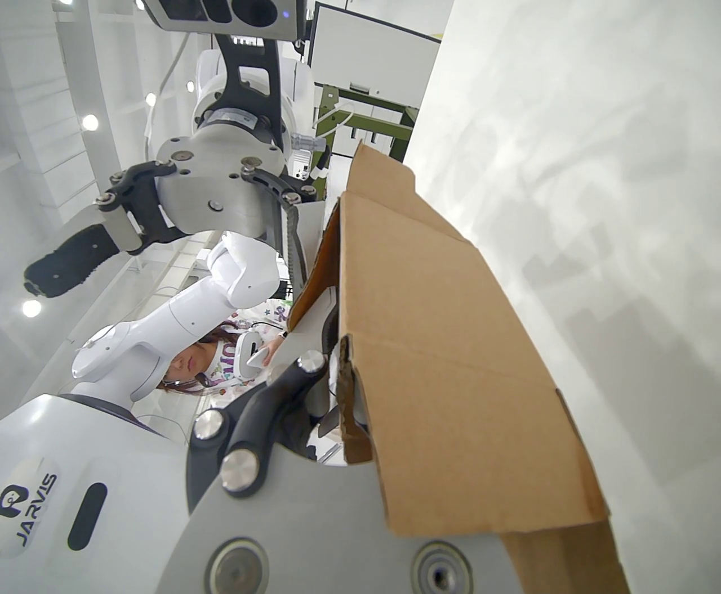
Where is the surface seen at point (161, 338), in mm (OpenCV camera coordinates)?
(-337, 101, 448)

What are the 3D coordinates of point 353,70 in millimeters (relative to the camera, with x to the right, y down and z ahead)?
(-15, -978, 1213)

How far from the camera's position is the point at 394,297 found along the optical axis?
77 mm

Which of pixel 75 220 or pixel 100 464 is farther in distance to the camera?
pixel 100 464

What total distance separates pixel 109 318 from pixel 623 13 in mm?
5726

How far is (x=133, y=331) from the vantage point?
43.8 centimetres

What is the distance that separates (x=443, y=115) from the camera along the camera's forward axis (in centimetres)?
36.6

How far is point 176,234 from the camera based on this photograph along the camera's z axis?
15.7 cm

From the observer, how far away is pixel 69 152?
134.56 inches

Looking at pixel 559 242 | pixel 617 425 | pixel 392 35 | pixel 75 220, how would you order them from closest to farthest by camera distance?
pixel 75 220
pixel 617 425
pixel 559 242
pixel 392 35

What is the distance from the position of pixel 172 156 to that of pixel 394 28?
146.4cm

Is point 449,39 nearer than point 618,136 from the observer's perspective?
No

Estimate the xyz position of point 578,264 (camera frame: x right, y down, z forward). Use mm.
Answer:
(147, -10, 171)

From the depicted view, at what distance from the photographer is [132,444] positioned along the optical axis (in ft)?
1.11

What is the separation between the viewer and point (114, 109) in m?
3.70

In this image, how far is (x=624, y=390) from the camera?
135 mm

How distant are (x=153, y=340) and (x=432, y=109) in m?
0.59

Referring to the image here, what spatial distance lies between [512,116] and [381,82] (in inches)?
49.64

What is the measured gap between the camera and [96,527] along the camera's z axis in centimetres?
25.7

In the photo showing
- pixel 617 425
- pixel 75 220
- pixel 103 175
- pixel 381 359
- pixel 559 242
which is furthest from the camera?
pixel 103 175

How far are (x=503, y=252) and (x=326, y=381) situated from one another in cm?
22.4

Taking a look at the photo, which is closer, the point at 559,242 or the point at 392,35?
the point at 559,242

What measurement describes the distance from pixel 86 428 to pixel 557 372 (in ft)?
1.72
